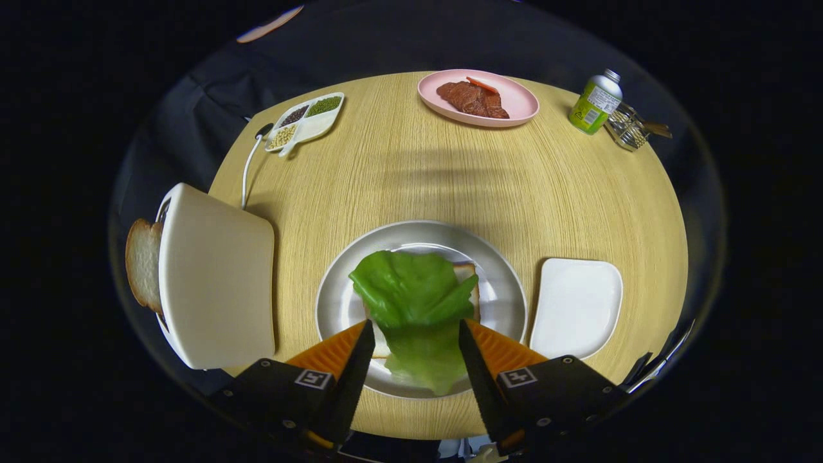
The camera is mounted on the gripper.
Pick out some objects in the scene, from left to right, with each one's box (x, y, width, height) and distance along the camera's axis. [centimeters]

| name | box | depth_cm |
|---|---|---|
| white divided dish | [264, 92, 81, 65] | 28.0 |
| round metal plate | [316, 221, 211, 178] | 18.9 |
| bread slice | [364, 262, 116, 97] | 19.4 |
| pink oval plate | [417, 69, 122, 58] | 26.4 |
| brown meat slice | [437, 82, 72, 36] | 24.5 |
| white divided dish | [529, 258, 94, 101] | 18.2 |

